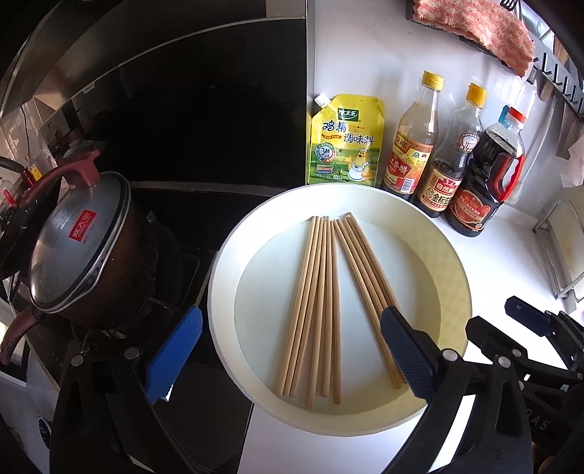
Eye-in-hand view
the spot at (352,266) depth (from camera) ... 272 millimetres.
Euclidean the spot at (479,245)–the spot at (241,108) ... 481 millimetres.
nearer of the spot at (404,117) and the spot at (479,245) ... The spot at (404,117).
